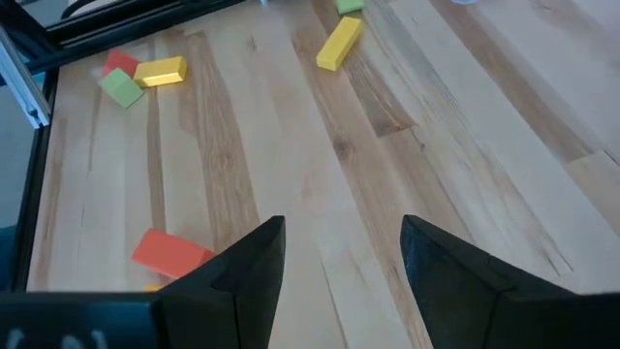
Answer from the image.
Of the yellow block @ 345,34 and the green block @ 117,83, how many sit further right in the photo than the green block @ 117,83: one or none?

one

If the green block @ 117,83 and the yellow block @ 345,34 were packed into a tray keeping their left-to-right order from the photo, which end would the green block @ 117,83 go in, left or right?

left

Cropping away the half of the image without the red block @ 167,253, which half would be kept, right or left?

left

